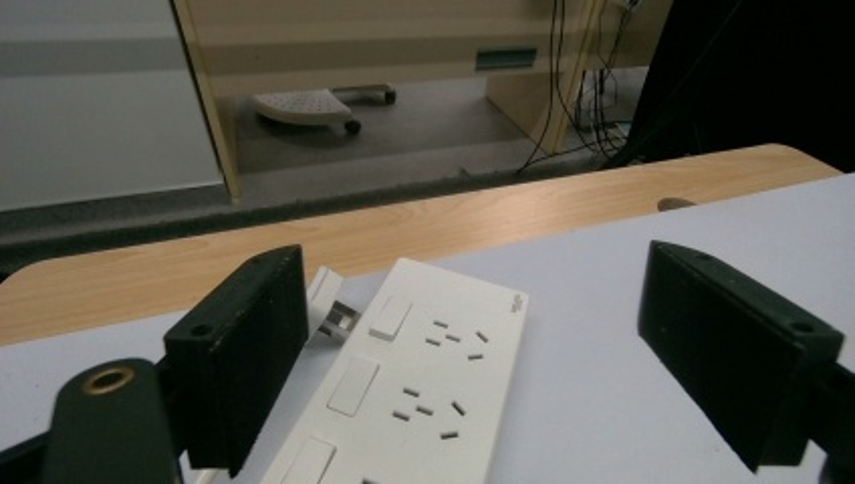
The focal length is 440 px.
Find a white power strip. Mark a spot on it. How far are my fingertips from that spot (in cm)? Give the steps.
Where the fingertips would meet: pixel (467, 267), depth ≈ 11.2 cm
White power strip: pixel (396, 426), depth ≈ 19.5 cm
Ahead = object depth − fingertip depth = 19.5 − 11.2 = 8.3 cm
Right of the fingertips ≈ -2.4 cm
Down from the fingertips ≈ 7.7 cm
Straight-line distance = √(ahead² + right² + down²) = √(8.3² + (-2.4)² + 7.7²) = 11.6 cm
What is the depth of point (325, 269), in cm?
25.3
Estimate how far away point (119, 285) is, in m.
0.306
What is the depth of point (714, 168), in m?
0.493
